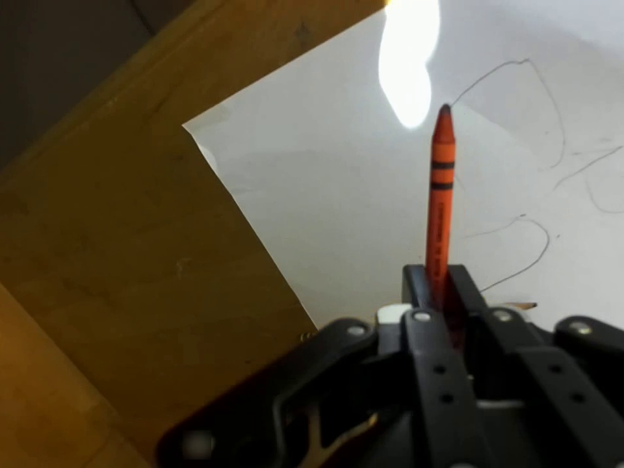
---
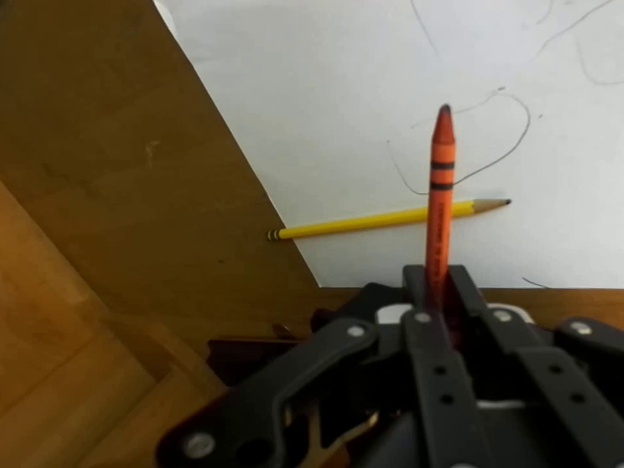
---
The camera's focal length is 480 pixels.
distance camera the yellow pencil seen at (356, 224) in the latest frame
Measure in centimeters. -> Roughly 28.1 centimetres.
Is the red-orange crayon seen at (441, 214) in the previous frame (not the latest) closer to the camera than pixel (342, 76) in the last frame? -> Yes.
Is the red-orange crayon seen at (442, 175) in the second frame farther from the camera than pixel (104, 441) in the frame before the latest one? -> No.
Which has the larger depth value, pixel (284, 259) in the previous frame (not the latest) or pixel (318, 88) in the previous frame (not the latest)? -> Pixel (284, 259) in the previous frame (not the latest).
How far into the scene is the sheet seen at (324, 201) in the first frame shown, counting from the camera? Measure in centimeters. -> Roughly 27.8 centimetres.
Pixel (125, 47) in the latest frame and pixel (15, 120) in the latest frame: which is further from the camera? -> Pixel (15, 120) in the latest frame.
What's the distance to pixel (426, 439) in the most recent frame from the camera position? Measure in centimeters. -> Roughly 7.4 centimetres.
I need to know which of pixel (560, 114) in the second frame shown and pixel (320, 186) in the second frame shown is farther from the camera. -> Pixel (320, 186) in the second frame shown.
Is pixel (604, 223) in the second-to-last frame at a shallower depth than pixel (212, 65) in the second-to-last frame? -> Yes.
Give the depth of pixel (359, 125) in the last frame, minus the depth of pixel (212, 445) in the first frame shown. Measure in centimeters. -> 15.8 centimetres.
